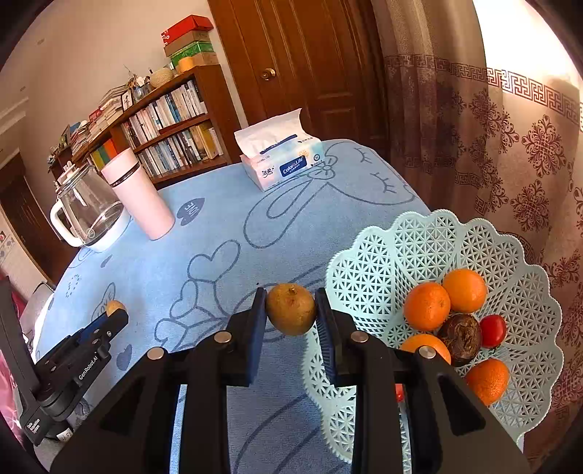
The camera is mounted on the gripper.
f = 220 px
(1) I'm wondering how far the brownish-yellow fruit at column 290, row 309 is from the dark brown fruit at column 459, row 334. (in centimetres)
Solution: ~12.9 cm
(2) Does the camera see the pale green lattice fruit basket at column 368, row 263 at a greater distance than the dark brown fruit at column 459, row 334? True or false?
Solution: true
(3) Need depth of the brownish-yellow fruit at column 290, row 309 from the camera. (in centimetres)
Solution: ~10.6 cm
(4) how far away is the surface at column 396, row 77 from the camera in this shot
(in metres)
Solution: ~0.611 m
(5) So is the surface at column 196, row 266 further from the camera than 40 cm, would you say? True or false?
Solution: false
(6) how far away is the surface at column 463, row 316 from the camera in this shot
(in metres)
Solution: ~0.128 m
